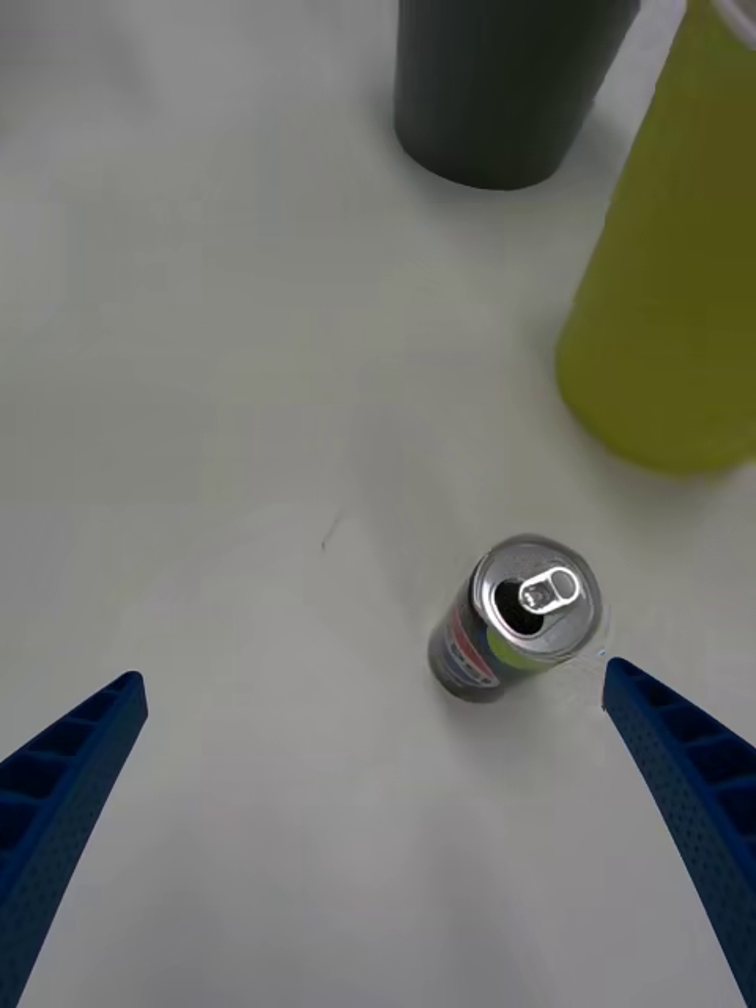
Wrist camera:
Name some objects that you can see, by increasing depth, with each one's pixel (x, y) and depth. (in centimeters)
- small soda can: [531, 604]; 24.2 cm
- yellow-green cup: [657, 344]; 31.9 cm
- dark gray cup: [490, 93]; 43.9 cm

